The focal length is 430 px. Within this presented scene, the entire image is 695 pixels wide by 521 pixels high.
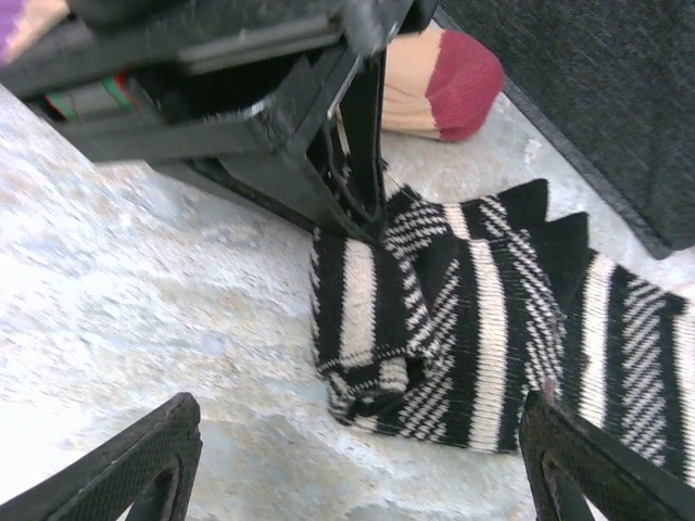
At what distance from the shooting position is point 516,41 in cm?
22.5

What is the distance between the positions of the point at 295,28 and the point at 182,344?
4.38 inches

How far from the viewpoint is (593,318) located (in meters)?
0.178

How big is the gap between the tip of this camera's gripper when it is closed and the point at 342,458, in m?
0.052

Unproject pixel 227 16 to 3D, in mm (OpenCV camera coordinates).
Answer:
(-19, -38, 65)

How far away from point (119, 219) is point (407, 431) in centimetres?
12.7

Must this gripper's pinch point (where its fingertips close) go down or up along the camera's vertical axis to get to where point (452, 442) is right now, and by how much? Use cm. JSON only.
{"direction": "down", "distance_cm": 2.7}

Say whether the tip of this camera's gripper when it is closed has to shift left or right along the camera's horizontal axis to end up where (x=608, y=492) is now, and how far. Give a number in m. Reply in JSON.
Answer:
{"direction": "right", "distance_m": 0.036}

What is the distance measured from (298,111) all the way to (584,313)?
154mm

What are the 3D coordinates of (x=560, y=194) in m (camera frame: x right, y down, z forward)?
(0.109, -0.034, 0.219)

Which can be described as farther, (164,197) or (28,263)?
(164,197)

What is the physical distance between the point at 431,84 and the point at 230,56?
6.37 inches

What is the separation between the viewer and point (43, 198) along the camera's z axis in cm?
15.1

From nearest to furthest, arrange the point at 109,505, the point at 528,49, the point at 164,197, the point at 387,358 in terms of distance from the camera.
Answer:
the point at 109,505 → the point at 387,358 → the point at 164,197 → the point at 528,49

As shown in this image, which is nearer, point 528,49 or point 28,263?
point 28,263

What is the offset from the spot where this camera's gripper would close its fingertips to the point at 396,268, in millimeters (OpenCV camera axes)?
(12, -32, 41)

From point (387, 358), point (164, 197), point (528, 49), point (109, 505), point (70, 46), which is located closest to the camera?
point (109, 505)

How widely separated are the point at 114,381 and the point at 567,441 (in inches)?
4.93

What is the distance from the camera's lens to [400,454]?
0.468ft

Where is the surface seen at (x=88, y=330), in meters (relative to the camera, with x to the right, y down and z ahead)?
(-0.084, 0.022, 0.135)

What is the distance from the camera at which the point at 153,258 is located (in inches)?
5.94

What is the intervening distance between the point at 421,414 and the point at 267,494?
2.18 inches

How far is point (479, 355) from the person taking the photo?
153 mm

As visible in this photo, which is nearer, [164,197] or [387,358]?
[387,358]

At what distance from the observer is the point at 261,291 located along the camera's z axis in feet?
0.511

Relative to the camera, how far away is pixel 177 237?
157 mm

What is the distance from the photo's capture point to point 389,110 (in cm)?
19.2
